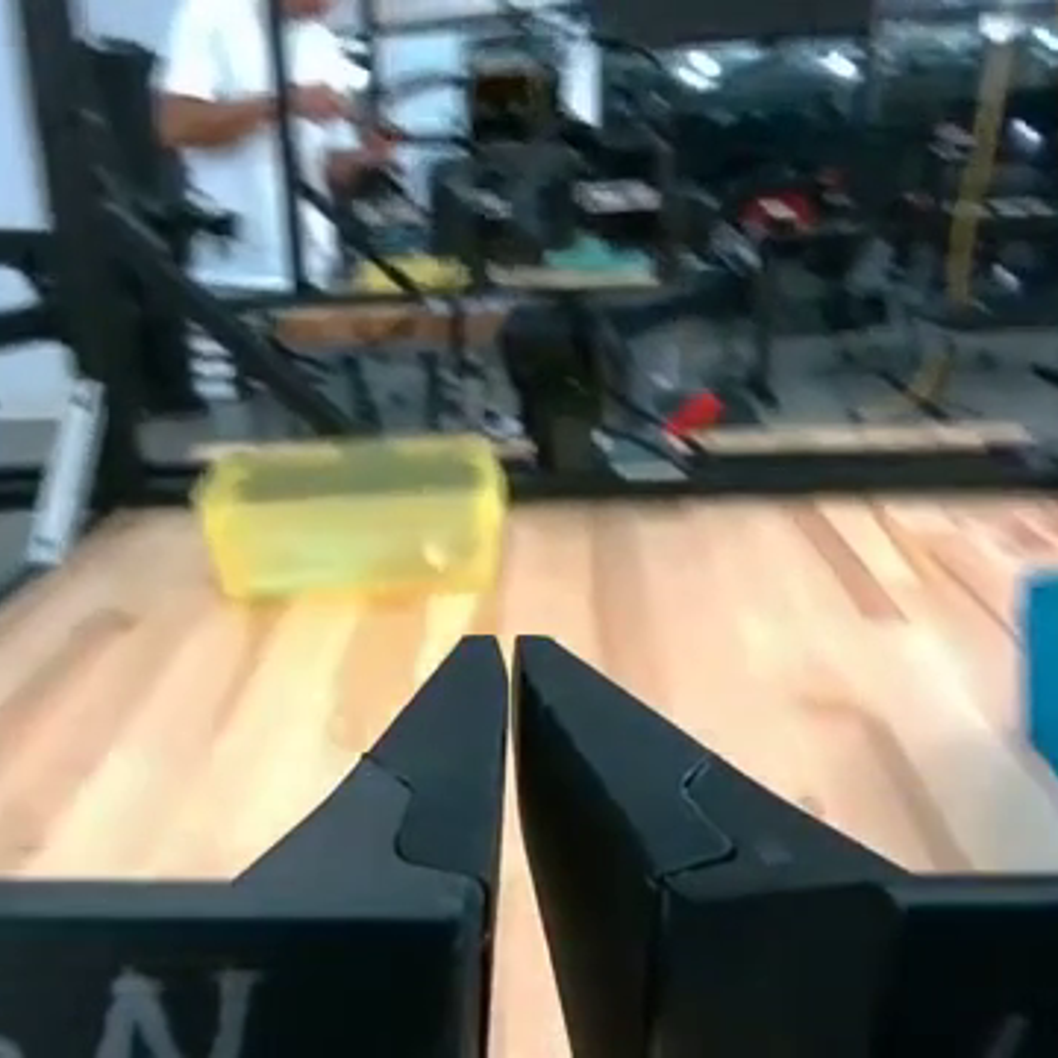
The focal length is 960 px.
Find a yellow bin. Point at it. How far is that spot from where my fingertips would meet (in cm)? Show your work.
Where the fingertips would meet: at (524, 682), depth ≈ 10.9 cm
Yellow bin: at (336, 515), depth ≈ 58.0 cm
Forward = object depth - fingertip depth = 58.0 - 10.9 = 47.1 cm
Right of the fingertips ≈ -6.8 cm
Down from the fingertips ≈ -2.1 cm
Total distance = √(forward² + right² + down²) = √(47.1² + (-6.8)² + (-2.1)²) = 47.6 cm
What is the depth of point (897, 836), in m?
0.358
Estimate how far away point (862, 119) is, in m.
3.756
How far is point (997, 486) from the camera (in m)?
0.686
